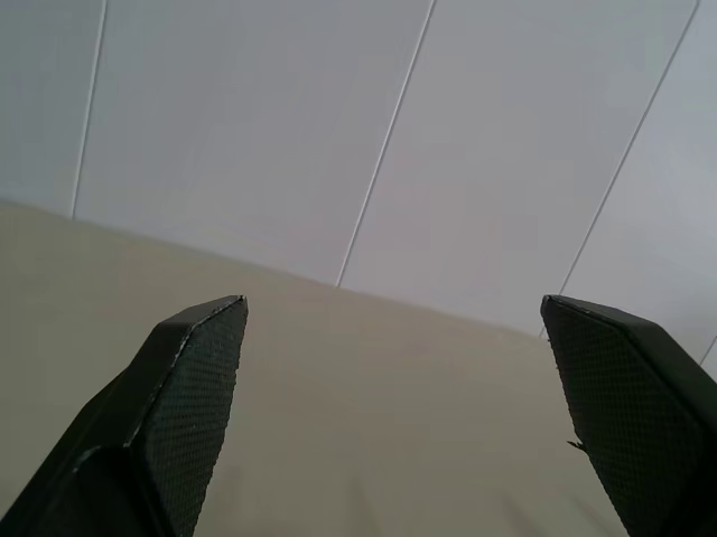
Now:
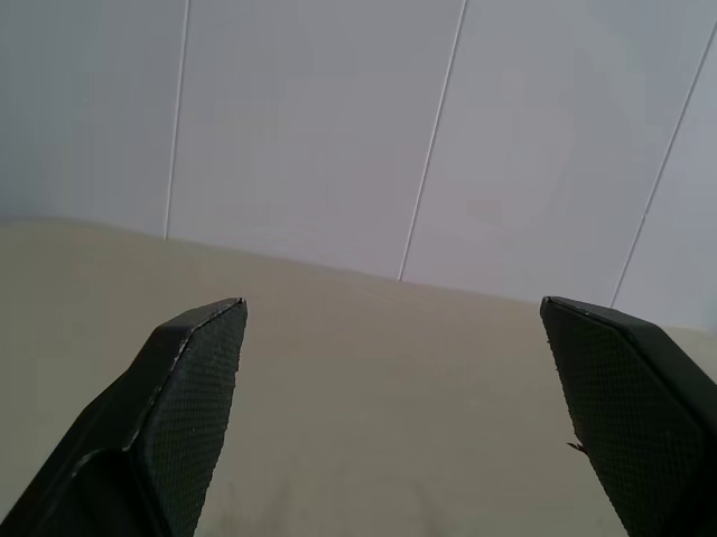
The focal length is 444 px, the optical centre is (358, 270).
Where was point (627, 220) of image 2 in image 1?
[566, 245]
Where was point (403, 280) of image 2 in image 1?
[341, 286]
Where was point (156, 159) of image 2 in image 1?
[69, 126]
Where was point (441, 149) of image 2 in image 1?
[393, 153]
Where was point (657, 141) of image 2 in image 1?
[599, 171]
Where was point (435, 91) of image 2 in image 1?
[392, 91]
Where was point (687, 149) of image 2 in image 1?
[625, 182]
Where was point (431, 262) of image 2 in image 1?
[372, 270]
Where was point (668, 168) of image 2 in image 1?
[607, 198]
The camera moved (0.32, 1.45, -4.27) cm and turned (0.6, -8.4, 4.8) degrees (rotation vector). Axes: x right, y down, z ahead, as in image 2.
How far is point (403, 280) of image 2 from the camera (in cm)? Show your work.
Match in image 1: (341, 286)
Lens distortion: small
Corrected for the turn = (341, 286) rotated by (-0.6, 8.4, -4.8) degrees = (408, 289)
Disparity in y = 289 - 280 = 9 px, too small to triangulate
Depth by eye: about 71.6 cm
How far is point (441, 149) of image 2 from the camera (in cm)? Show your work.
Match in image 1: (393, 153)
Lens distortion: small
Corrected for the turn = (393, 153) rotated by (-0.6, 8.4, -4.8) degrees = (449, 150)
Disparity in x = 449 - 441 = 8 px, too small to triangulate
Depth by eye: about 65.6 cm
